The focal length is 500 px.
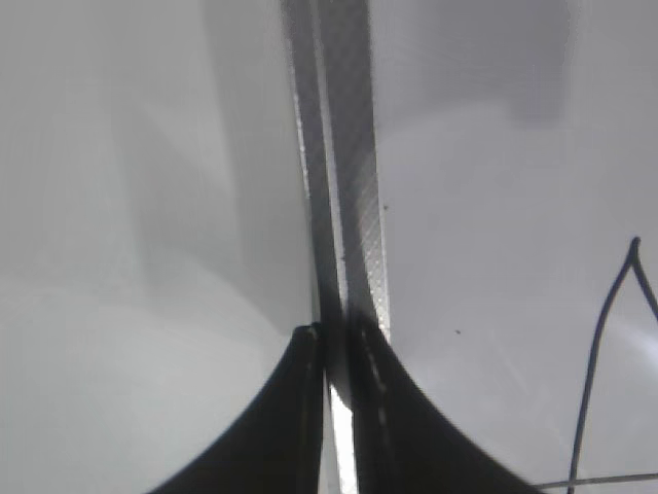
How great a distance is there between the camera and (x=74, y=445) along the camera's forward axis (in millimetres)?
174

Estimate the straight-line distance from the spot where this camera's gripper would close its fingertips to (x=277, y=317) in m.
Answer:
0.047

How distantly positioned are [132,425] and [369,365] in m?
0.116

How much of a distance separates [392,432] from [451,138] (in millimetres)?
96

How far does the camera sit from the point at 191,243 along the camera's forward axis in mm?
154

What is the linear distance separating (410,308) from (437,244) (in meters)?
0.021

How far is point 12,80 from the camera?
0.137 meters

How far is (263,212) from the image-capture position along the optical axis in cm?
14.7

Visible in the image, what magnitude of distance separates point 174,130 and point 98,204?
0.031m

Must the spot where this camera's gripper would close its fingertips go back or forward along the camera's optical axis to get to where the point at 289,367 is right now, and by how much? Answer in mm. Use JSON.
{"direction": "back", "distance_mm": 26}

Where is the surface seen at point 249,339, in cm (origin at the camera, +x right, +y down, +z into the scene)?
(-2.6, 3.6, 16.6)

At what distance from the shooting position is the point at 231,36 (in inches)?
5.32

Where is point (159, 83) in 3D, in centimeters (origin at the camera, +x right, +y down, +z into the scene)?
(-4.6, -4.0, 13.9)

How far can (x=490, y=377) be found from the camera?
0.165m

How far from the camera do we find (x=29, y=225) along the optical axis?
0.149m

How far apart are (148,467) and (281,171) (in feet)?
0.388

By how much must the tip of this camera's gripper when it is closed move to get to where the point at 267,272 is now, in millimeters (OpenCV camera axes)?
(-22, -22, 36)

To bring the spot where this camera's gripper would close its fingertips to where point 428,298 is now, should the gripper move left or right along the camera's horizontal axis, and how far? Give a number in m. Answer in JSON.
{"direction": "right", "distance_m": 0.028}

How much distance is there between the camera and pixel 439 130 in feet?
0.479

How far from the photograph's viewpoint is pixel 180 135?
0.144m

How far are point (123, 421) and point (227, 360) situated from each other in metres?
0.042

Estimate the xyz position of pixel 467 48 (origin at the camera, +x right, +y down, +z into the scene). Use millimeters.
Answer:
(38, -50, 141)
